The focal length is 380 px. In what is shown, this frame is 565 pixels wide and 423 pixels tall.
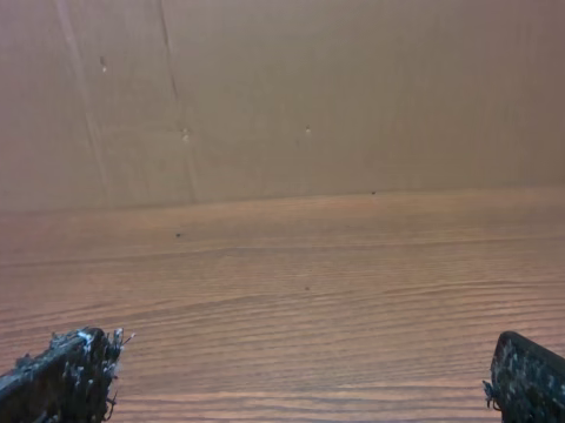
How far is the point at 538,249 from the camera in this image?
0.435m

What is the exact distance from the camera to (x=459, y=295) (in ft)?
1.243

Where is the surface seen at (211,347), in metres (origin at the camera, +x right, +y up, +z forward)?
(-0.064, -0.123, 0.351)

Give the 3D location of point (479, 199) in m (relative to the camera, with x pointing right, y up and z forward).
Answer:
(0.304, 0.019, 0.567)

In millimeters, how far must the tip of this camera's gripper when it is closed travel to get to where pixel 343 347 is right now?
258

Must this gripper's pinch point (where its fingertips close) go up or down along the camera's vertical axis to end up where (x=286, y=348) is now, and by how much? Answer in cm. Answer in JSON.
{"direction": "down", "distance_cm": 8.7}

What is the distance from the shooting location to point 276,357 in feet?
1.087

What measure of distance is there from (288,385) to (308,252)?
199 millimetres

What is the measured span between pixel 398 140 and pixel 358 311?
322 millimetres

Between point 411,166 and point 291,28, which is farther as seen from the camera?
point 411,166

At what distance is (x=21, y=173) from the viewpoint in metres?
0.647

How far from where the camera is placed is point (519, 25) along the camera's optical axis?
514 millimetres

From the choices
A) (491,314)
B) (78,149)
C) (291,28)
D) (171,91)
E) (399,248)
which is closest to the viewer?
(491,314)

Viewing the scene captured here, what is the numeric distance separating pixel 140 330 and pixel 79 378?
32.4 cm

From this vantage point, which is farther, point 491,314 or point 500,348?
point 491,314

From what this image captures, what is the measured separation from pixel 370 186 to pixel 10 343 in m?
0.501

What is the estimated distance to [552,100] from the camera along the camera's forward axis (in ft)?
1.810

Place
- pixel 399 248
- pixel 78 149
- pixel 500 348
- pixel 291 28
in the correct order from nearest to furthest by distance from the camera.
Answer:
pixel 500 348 < pixel 399 248 < pixel 291 28 < pixel 78 149

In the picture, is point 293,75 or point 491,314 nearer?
point 491,314

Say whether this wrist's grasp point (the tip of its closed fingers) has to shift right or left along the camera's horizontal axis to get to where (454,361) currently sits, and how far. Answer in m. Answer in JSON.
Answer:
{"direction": "right", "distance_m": 0.137}

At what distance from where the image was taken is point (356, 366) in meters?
0.314

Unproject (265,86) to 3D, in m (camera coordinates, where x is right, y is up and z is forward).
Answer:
(-0.025, 0.186, 0.570)

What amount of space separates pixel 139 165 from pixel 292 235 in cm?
28.8

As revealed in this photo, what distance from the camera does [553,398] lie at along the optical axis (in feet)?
0.225

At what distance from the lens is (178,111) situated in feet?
1.944

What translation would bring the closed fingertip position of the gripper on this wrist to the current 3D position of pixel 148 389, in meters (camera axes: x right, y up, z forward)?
(-0.114, -0.110, 0.221)

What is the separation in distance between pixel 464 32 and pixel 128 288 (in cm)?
55.7
